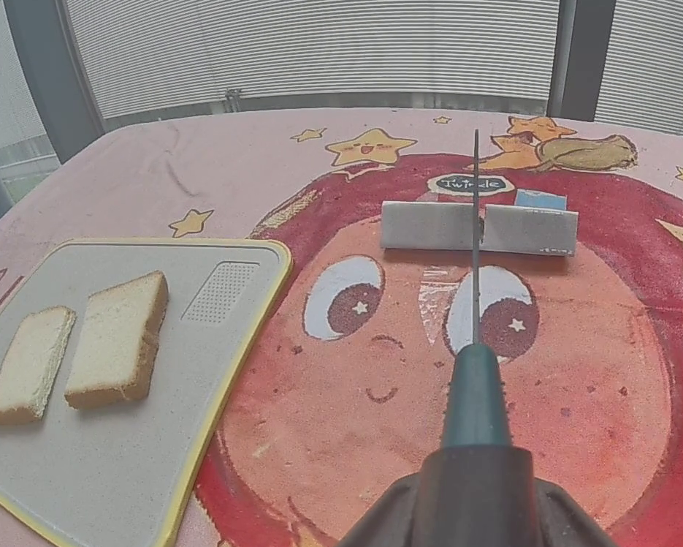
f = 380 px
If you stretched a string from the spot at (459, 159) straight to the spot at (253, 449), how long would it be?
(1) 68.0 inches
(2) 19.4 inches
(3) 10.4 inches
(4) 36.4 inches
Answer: (3) 10.4 inches
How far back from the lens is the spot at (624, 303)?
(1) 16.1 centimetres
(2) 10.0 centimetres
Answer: (1) 16.1 centimetres
